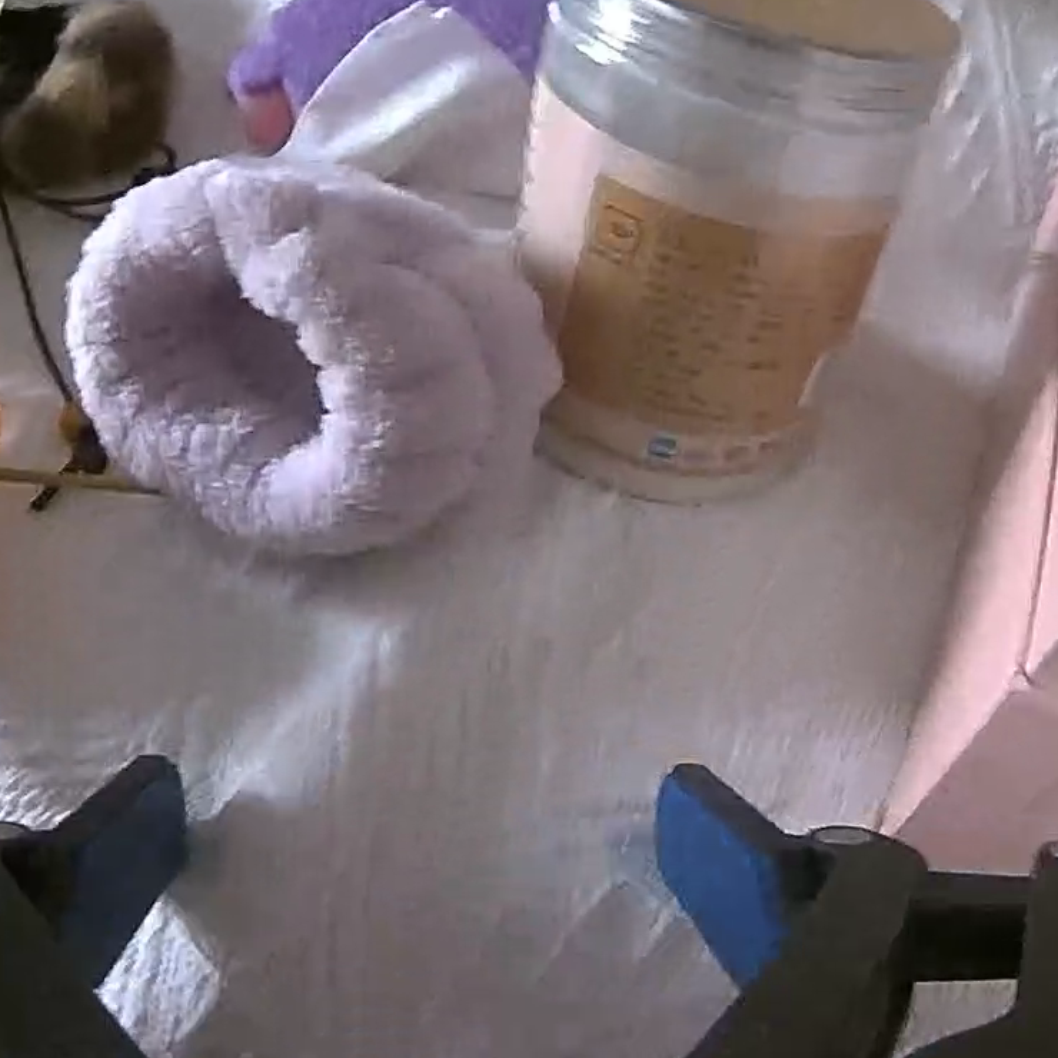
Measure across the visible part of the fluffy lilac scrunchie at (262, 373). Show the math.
Physical span ≈ 6.2 cm
Edges: (226, 530), (381, 182)
Span in pixels = √((381 − 226)² + (530 − 182)²) = 381 px
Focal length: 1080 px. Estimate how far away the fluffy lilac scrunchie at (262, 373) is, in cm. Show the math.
Depth = focal length × physical span / span in pixels = 1080 × 6.2 / 381 = 17.6 cm
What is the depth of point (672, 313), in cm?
17.7
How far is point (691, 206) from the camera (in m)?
0.16
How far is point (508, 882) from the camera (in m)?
0.15
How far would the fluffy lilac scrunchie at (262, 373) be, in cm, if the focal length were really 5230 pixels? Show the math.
Depth = focal length × physical span / span in pixels = 5230 × 6.2 / 381 = 85.1 cm
